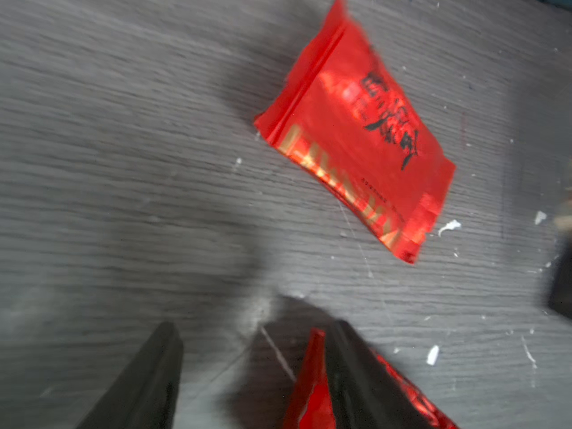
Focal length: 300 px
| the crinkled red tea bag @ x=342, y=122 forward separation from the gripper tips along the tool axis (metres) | 0.04 |
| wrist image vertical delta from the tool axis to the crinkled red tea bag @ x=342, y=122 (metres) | 0.06 up |
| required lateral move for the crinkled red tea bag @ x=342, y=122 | right |
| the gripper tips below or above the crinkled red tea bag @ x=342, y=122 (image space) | below |
